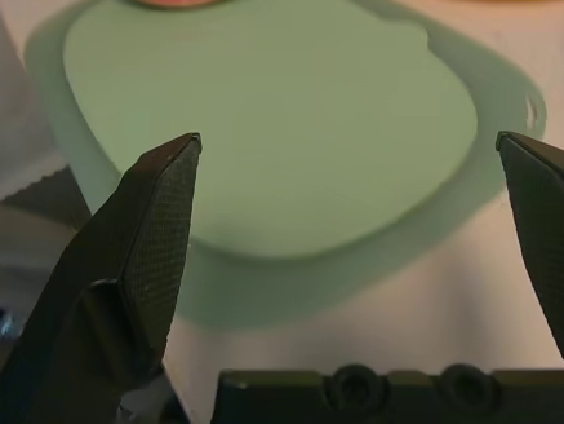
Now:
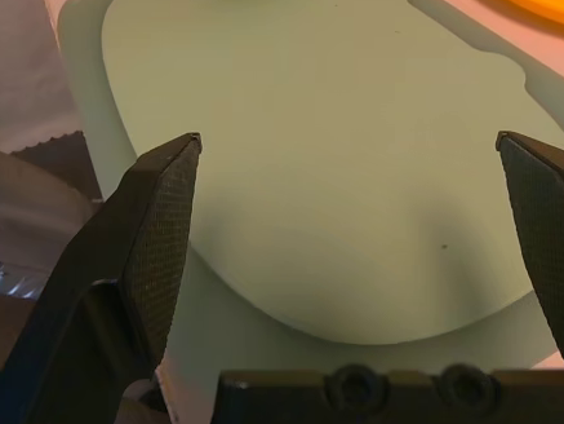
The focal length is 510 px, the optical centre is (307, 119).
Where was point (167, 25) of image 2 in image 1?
[120, 44]
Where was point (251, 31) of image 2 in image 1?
[193, 38]
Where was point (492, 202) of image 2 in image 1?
[403, 143]
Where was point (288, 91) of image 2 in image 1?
[229, 82]
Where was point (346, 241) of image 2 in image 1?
[284, 192]
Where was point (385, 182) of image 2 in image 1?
[314, 142]
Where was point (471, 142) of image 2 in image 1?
[386, 99]
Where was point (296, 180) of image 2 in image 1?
[240, 152]
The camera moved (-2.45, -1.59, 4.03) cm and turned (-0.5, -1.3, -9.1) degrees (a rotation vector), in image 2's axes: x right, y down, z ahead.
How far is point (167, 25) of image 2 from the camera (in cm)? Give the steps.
Same point in image 1: (120, 44)
Lens distortion: small
Without the rotation = (120, 44) rotated by (0.5, 1.3, 9.1) degrees = (147, 13)
Disparity in x = 147 - 167 = -20 px
Pixels from centre = 147 - 307 = -160 px
Depth = (focal length * move right - pixels from centre * move ahead) / disparity = (510 * (-2.45) - (-160) * 4.03) / (-20) = (-1249.5 - (-644.8)) / (-20) = -604.7 / (-20) = 30.2 cm
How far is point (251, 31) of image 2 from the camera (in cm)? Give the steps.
Same point in image 1: (193, 38)
Lens distortion: small
Without the rotation = (193, 38) rotated by (0.5, 1.3, 9.1) degrees = (219, 18)
Disparity in x = 219 - 251 = -32 px
Pixels from centre = 219 - 307 = -88 px
Depth = (focal length * move right - pixels from centre * move ahead) / disparity = (510 * (-2.45) - (-88) * 4.03) / (-32) = (-1249.5 - (-354.64)) / (-32) = -894.86 / (-32) = 28.0 cm
